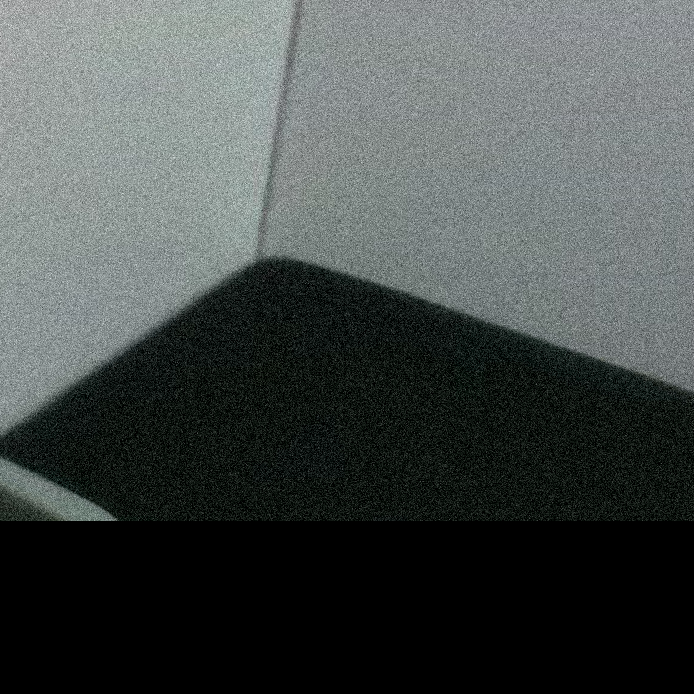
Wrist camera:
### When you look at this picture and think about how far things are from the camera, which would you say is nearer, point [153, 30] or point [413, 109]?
point [153, 30]

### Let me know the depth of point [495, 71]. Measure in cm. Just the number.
84.2

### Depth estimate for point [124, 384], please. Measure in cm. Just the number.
77.6

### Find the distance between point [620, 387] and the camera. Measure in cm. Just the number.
86.9

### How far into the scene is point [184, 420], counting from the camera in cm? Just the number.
75.2

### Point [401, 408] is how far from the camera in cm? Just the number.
80.1

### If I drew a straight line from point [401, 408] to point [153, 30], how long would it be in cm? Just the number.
24.4

